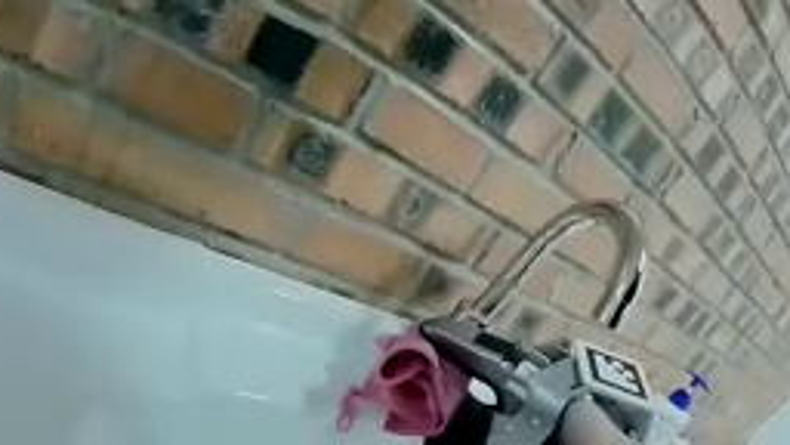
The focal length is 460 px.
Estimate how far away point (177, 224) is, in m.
0.348
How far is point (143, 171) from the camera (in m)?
0.315
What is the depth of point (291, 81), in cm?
32.8
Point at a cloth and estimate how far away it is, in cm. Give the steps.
Location: (393, 387)
Edge pixels: (370, 374), (447, 426)
Size in the image = √((447 − 370)² + (426 − 374)²) = 93 px
Actual size ≈ 7.2 cm
Distance from the camera = focal length × actual size / size in the image = 460 × 7.2 / 93 = 35.6 cm
